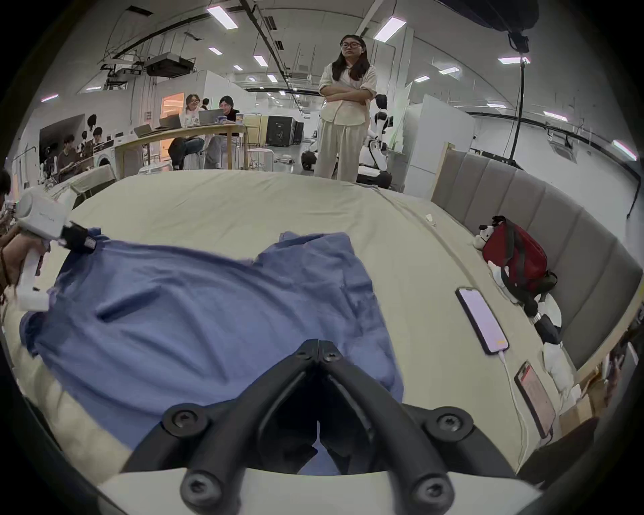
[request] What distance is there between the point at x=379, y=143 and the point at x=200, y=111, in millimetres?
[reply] around 2430 mm
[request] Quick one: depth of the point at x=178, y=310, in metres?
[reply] around 0.201 m
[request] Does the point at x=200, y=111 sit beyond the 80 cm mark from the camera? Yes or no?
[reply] yes
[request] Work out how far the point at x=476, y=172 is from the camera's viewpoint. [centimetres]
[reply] around 61.8 cm
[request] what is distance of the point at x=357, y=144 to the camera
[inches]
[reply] around 47.9 in
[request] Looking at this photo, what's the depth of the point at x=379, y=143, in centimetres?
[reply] around 244.7 cm
